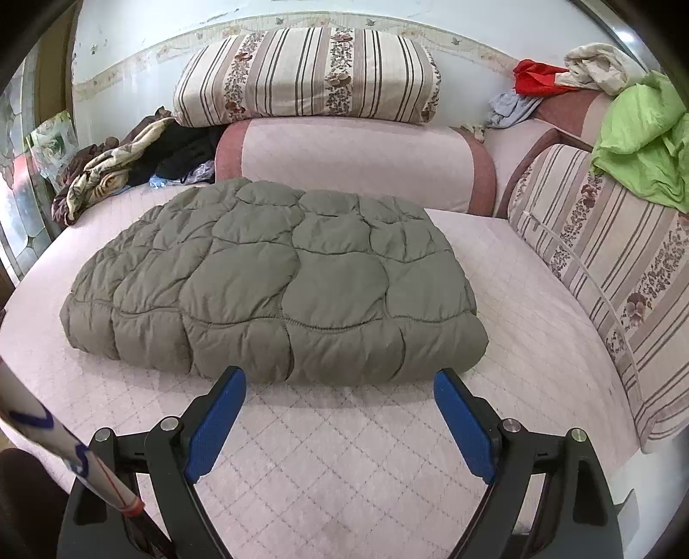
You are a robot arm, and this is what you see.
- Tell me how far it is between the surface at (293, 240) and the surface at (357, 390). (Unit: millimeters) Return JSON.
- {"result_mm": 173}
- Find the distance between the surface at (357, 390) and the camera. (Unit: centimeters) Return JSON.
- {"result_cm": 26}
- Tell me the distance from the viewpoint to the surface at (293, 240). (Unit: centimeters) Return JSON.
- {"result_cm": 28}
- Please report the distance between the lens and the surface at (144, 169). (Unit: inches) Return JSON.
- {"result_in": 24}
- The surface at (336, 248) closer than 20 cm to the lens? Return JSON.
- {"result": false}
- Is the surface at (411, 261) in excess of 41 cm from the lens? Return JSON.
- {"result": false}
